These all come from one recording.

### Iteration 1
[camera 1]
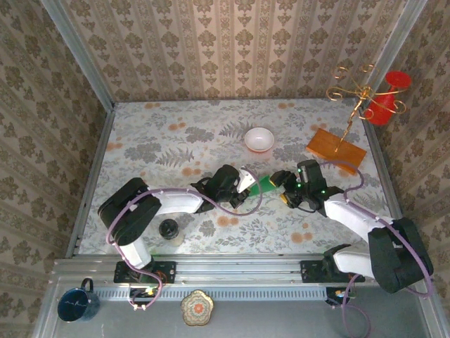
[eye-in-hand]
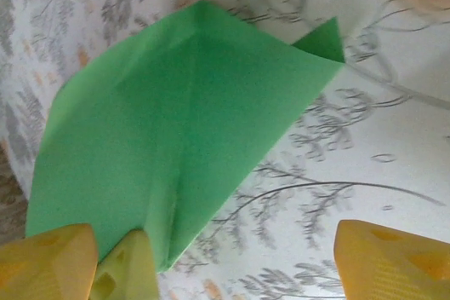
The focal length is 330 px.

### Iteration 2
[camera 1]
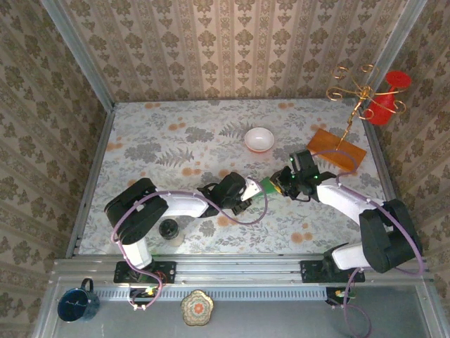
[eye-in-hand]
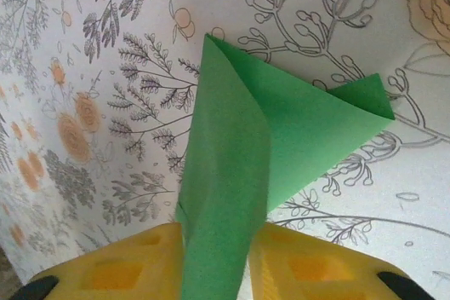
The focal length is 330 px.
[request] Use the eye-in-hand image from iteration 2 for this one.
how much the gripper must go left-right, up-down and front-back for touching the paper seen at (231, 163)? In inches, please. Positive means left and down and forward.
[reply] [-0.2, -0.2, 1.2]
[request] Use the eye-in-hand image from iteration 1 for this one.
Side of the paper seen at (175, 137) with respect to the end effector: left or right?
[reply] left
